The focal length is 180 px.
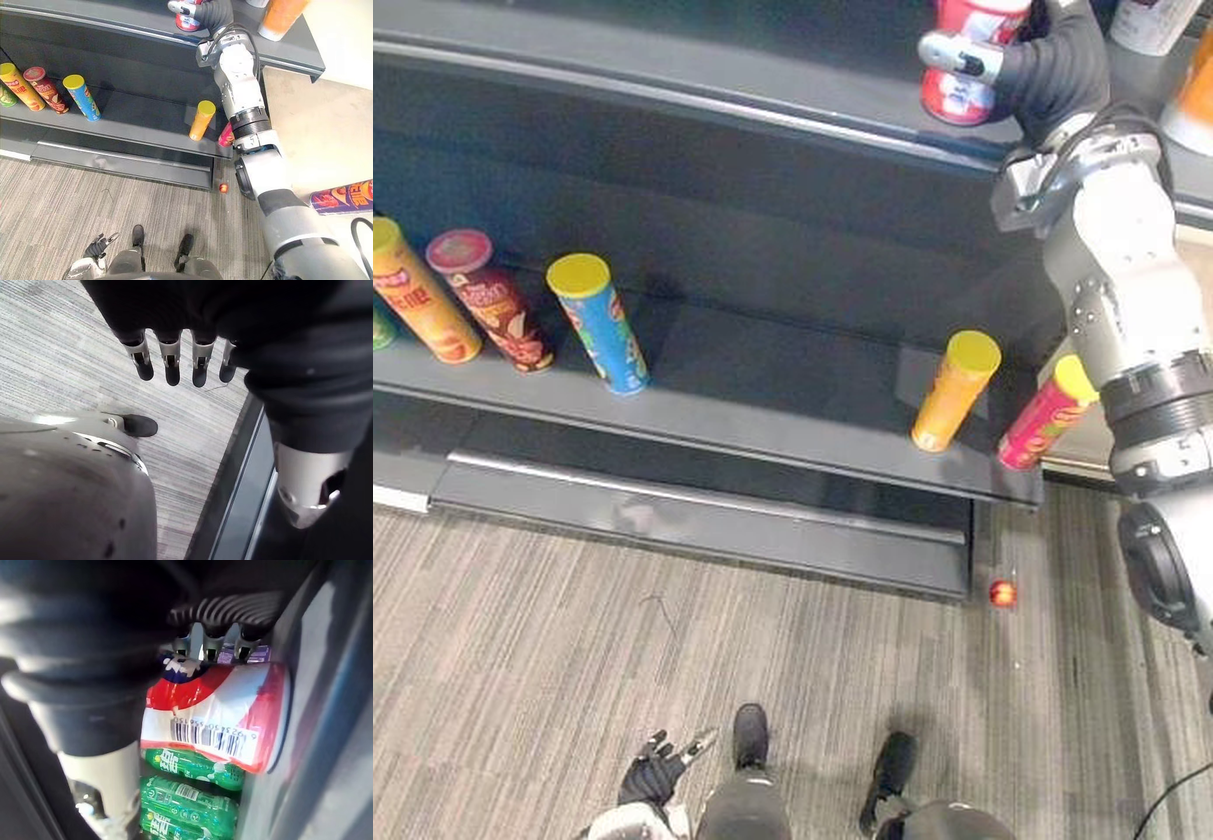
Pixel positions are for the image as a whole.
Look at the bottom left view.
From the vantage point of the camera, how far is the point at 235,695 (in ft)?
0.285

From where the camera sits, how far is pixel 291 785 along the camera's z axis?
0.224 feet

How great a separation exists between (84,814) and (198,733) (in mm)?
61

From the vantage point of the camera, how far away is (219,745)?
91 millimetres

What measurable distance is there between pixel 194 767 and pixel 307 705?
236 millimetres

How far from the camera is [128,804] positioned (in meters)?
0.078

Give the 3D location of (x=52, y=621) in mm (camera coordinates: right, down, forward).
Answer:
(-31, -21, 42)

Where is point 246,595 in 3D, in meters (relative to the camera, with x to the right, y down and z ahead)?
(0.024, -0.042, 0.066)

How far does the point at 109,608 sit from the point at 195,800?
274 millimetres

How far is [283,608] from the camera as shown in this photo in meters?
0.074

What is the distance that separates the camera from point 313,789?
5.5 centimetres

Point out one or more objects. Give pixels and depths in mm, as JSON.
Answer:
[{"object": "tub", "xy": [209, 717], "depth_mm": 90}]

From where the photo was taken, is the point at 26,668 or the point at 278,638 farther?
the point at 278,638

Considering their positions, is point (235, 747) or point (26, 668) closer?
point (26, 668)

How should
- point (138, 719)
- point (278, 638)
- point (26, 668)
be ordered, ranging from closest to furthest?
1. point (26, 668)
2. point (138, 719)
3. point (278, 638)

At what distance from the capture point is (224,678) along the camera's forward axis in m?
0.092

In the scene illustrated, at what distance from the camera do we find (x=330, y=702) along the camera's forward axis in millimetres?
49

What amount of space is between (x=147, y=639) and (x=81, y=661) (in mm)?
20
